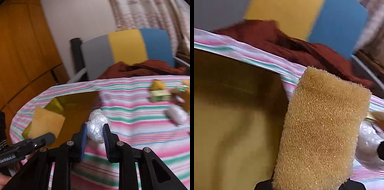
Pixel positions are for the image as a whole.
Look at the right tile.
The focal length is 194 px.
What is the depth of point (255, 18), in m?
0.879
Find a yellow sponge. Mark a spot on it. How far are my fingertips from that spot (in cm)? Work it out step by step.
Where the fingertips would meet: at (309, 164), depth ≈ 13.1 cm
Yellow sponge: at (323, 133), depth ≈ 8.7 cm
Ahead = object depth - fingertip depth = 8.7 - 13.1 = -4.4 cm
Right of the fingertips ≈ 0.7 cm
Down from the fingertips ≈ -2.6 cm
Straight-line distance = √(ahead² + right² + down²) = √((-4.4)² + 0.7² + (-2.6)²) = 5.2 cm
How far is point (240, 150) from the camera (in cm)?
22.3
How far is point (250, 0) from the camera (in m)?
0.821
